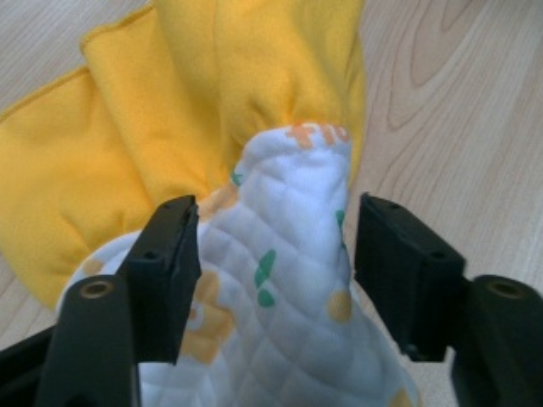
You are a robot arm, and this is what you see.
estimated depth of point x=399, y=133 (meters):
0.182
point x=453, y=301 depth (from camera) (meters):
0.075
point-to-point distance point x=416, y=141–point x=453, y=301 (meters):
0.121
